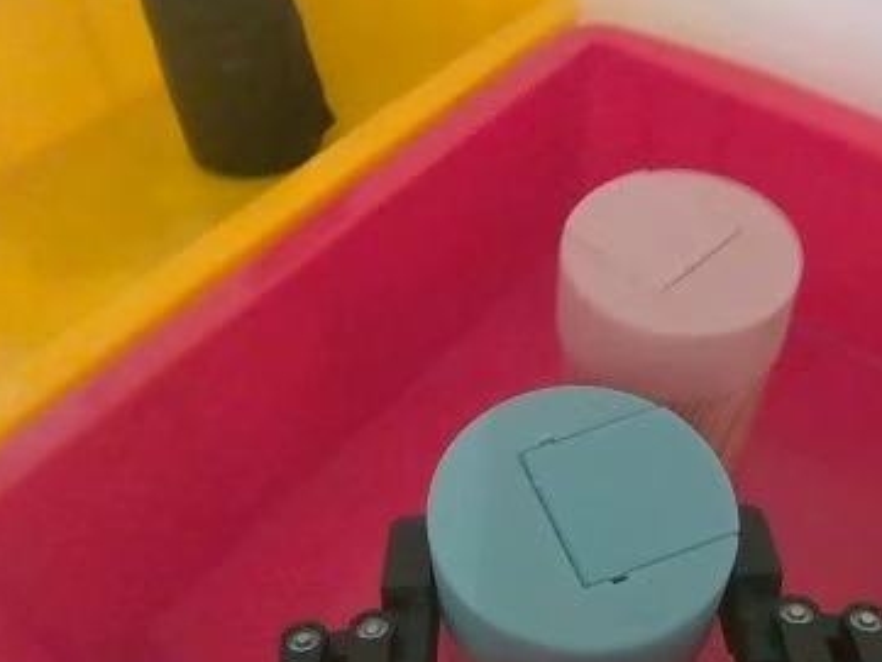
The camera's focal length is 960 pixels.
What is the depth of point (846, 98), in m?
0.30
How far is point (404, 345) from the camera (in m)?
0.26
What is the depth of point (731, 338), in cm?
18.2
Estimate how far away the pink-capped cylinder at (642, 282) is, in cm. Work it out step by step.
Actual size ≈ 4.9 cm
Endpoints: (559, 246), (783, 344)
Size in the image = √((783 - 559)² + (344 - 246)²) = 244 px
Distance = focal length × actual size / size in the image = 960 × 4.9 / 244 = 19.3 cm
